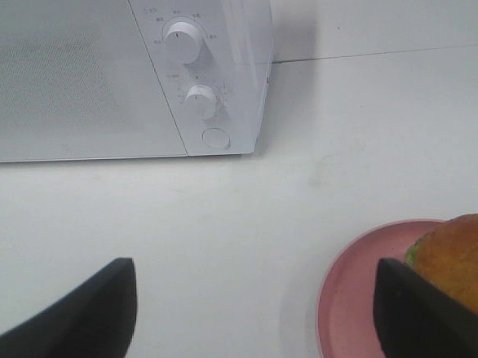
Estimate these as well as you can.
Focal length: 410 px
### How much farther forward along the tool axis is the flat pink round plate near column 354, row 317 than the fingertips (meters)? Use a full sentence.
The gripper's remaining advance to be level with the flat pink round plate near column 354, row 317 is 0.205 m.

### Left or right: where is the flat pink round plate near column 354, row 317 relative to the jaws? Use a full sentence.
To bring the tool in line with the flat pink round plate near column 354, row 317, nudge it right.

